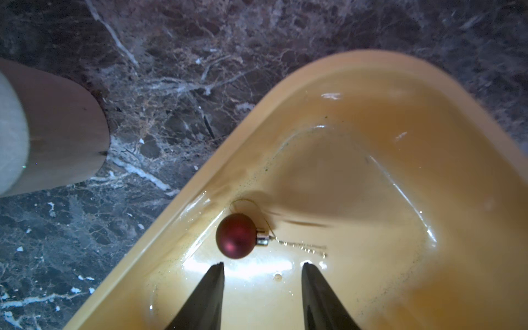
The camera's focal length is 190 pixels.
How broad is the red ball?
That'd be about 27 millimeters.
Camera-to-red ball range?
The red ball sits about 122 millimeters away.
